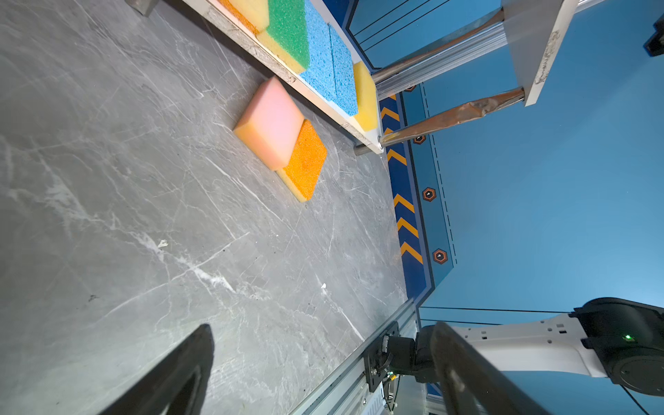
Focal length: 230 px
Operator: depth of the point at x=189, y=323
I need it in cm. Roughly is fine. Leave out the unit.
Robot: 21
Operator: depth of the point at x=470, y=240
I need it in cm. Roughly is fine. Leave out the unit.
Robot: 73
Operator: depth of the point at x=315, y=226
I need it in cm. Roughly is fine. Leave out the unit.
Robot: 39
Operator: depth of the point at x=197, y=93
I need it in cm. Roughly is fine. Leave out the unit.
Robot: 25
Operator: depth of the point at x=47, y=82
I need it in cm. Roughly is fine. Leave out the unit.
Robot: 16
